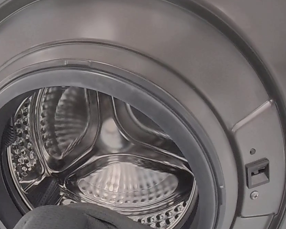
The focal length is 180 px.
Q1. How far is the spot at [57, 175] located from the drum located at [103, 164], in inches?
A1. 6.3in

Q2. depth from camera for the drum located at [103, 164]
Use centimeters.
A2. 47.1cm

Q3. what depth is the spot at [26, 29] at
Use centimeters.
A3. 13.2cm

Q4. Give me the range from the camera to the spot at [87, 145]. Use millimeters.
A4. 455mm

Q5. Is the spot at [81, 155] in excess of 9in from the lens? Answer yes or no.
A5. yes

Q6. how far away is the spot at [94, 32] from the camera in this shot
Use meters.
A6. 0.135m

